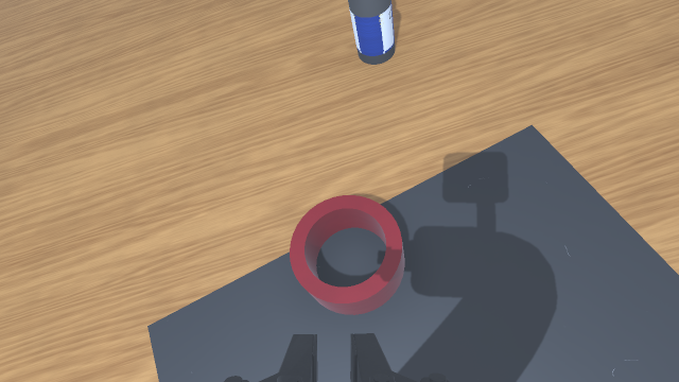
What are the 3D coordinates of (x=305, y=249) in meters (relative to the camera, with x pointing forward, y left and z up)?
(0.378, 0.032, -0.055)

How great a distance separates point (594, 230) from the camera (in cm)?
38.3

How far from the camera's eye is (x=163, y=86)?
59.1cm

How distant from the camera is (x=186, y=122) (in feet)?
1.80

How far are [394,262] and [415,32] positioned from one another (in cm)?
34.3

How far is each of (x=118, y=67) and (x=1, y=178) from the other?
22.6 centimetres

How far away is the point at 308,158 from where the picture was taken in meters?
0.48

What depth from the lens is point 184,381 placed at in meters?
0.39

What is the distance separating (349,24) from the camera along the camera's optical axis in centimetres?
57.9

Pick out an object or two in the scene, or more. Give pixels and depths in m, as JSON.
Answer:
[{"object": "bottle", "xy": [372, 30], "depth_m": 0.485}]

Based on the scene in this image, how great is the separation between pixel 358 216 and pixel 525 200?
171mm

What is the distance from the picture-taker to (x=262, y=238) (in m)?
0.45

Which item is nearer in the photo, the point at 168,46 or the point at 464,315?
the point at 464,315

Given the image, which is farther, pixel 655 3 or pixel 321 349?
pixel 655 3

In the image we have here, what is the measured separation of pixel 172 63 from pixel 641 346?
25.84 inches

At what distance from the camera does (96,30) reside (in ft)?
2.26

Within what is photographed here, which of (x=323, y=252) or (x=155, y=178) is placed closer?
(x=323, y=252)

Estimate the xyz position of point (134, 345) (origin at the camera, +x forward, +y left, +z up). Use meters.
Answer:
(0.414, 0.210, -0.158)
